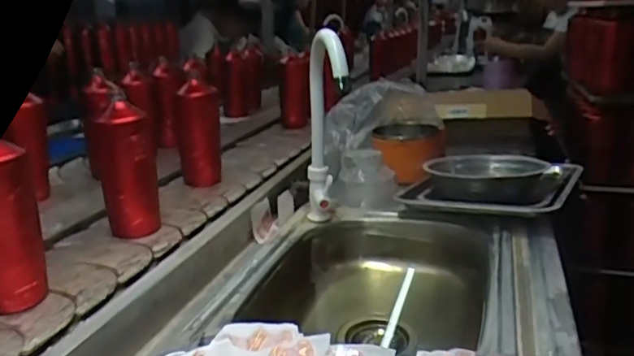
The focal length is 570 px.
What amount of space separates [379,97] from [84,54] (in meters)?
1.586

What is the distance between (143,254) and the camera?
77.3 cm

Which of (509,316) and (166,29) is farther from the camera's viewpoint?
(166,29)

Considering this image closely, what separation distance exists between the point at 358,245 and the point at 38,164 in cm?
59.6

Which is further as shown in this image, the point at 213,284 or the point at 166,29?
the point at 166,29

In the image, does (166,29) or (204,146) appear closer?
(204,146)

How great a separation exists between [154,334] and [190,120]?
19.13 inches

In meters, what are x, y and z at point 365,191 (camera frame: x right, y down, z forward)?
(0.084, 0.023, 0.978)

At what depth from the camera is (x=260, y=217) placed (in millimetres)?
982

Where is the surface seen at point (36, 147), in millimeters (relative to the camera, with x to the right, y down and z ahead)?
(-503, -55, 1014)

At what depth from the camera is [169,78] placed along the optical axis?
1.291 meters

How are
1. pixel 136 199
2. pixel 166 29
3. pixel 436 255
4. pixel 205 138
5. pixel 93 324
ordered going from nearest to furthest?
pixel 93 324 < pixel 136 199 < pixel 436 255 < pixel 205 138 < pixel 166 29

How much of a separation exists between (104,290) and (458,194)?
565 mm

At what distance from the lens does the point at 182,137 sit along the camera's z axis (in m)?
1.083

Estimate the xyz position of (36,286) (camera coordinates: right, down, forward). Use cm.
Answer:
(-32.8, 12.7, 66.2)

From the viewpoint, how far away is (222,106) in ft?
5.745

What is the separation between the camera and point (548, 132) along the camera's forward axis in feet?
5.442

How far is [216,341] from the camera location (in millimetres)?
578

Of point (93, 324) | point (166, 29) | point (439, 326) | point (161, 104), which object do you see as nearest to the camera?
point (93, 324)

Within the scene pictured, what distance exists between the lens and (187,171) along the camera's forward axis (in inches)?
43.14

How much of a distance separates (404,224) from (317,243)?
0.160m

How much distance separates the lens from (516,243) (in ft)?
2.714

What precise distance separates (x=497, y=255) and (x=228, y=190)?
1.630 feet
